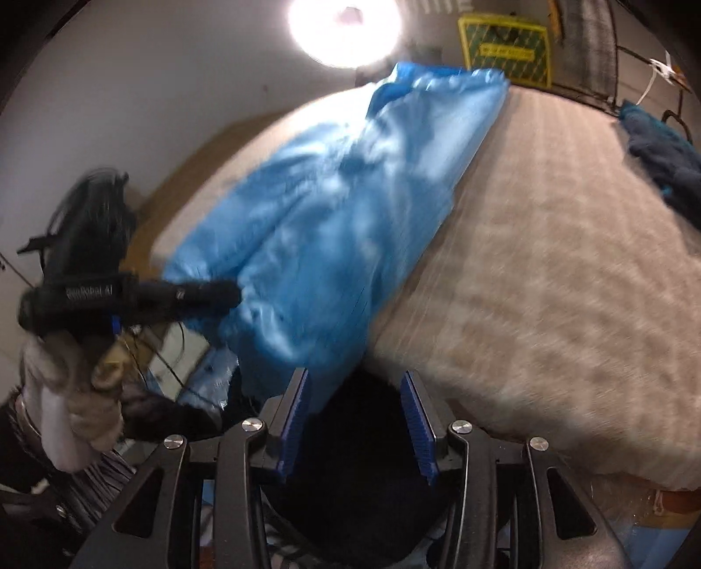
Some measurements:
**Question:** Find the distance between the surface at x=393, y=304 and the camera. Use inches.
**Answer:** I'd say 8.4 in.

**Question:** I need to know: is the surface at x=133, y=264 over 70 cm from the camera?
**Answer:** yes

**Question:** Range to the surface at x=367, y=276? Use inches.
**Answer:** Estimated at 7.8 in.

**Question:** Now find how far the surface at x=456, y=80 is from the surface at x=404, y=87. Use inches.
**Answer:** My estimate is 3.8 in.

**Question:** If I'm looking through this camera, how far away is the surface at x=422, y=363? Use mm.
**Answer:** 181 mm, roughly.

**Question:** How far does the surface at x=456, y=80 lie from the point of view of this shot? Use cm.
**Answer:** It's about 32.7 cm away.

